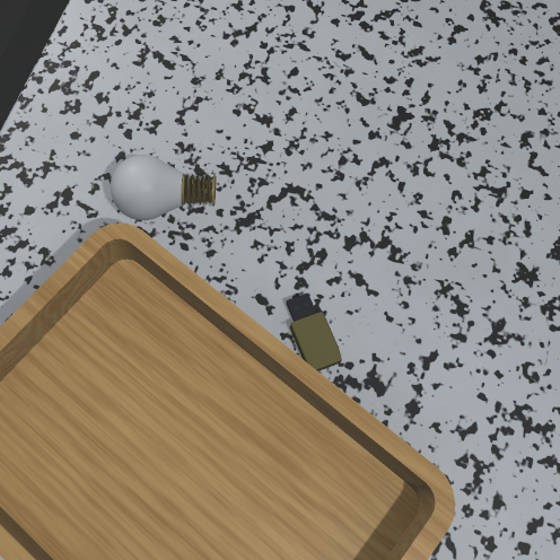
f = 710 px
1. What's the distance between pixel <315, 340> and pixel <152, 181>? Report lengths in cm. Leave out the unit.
11.3
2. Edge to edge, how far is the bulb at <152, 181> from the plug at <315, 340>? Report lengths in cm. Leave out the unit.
6.2
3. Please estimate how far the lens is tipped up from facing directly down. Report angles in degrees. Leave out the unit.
20
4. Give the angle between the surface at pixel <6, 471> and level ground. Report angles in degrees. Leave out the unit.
0
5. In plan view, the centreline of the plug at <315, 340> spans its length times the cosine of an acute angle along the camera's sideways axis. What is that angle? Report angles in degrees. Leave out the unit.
68
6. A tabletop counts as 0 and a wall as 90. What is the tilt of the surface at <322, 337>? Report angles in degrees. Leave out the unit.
0
